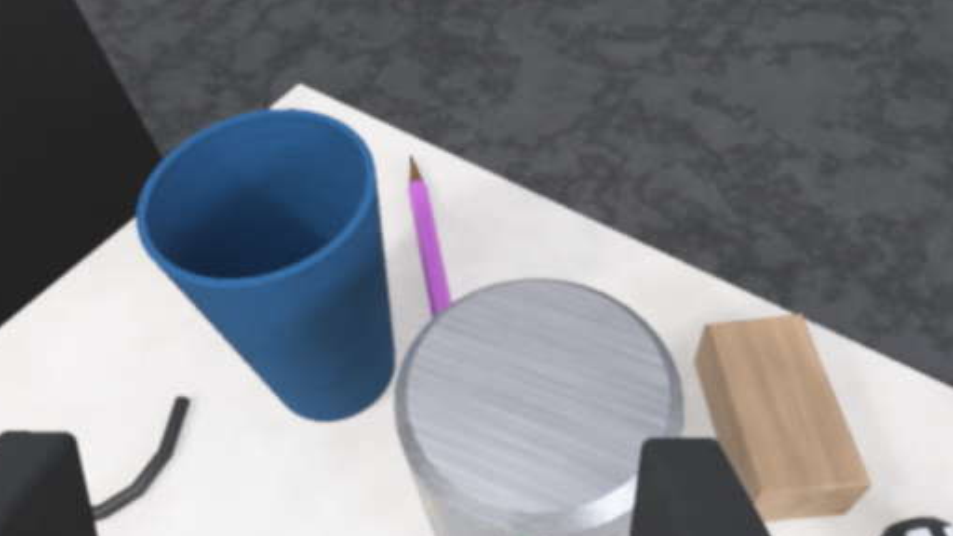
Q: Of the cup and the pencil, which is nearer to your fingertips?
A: Of the cup and the pencil, the one with less distance to the fingertips is the cup.
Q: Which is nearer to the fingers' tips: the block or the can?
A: Measured against the block and the can, the gripper tips sit closer to the can.
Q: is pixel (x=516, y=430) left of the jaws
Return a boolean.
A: false
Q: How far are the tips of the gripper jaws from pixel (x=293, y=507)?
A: Distance from the claw tips to pixel (x=293, y=507) is estimated at 214mm.
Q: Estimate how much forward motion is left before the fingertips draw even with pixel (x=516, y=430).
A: The gripper's remaining advance to be level with pixel (x=516, y=430) is 80mm.
